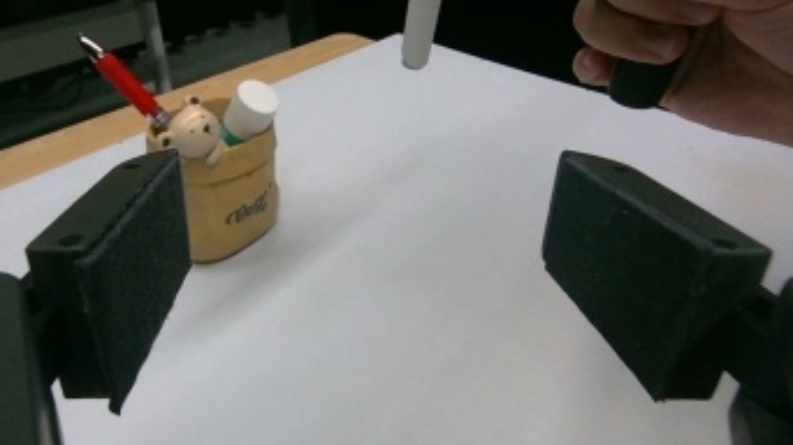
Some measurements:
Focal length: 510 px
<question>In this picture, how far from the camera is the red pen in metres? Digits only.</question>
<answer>0.28</answer>
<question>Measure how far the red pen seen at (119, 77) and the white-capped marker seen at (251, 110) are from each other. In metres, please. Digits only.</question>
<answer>0.08</answer>
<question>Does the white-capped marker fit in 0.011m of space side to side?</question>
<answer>Nope</answer>
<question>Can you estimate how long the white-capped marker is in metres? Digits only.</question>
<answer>0.04</answer>
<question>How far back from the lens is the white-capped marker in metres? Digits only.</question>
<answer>0.28</answer>
